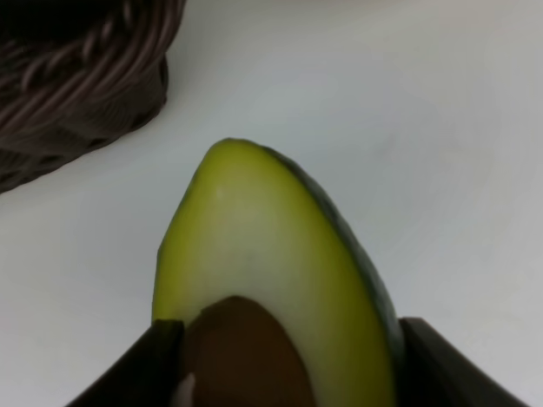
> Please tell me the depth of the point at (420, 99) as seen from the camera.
approx. 22.5 cm
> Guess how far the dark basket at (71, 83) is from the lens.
approx. 13.6 cm
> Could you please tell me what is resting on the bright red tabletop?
The surface is actually a pale white or grey, not bright red, and a halved avocado is on it.
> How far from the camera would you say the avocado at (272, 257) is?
approx. 9.5 cm
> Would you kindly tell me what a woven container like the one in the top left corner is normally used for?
Holding or storing items
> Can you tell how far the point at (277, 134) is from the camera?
approx. 22.8 cm
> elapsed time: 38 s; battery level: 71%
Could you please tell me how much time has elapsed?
38 seconds
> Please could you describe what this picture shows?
A close-up view shows a green avocado half with a brown pit between dark gripper fingers, on a pale surface with part of a dark brown woven basket in the top left.
